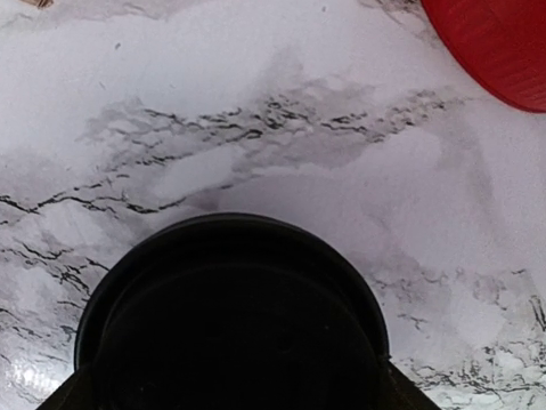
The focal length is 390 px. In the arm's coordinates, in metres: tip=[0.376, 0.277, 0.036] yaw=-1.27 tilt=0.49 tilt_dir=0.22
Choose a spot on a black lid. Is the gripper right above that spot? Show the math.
Black lid: pixel (233, 337)
Spot straight below the gripper: (234, 388)
Offset right in the picture ≈ -0.001 m
Offset up in the picture ≈ 0.017 m
Picture right, in the arm's axes = (cos(yaw), sin(yaw)) = (cos(-1.27), sin(-1.27)) = (0.296, -0.955)
Picture up, in the arm's axes = (-sin(yaw), cos(yaw)) = (0.955, 0.296)
Move = offset right * picture right + offset up * picture up = -0.001 * (0.296, -0.955) + 0.017 * (0.955, 0.296) = (0.016, 0.006) m
Goal = tip + move = (0.376, 0.277) + (0.016, 0.006) = (0.392, 0.283) m
Distance to move = sqrt(0.016^2 + 0.006^2) = 0.017 m
Lined up (within 0.02 m)? 0.017 < 0.02, so yes
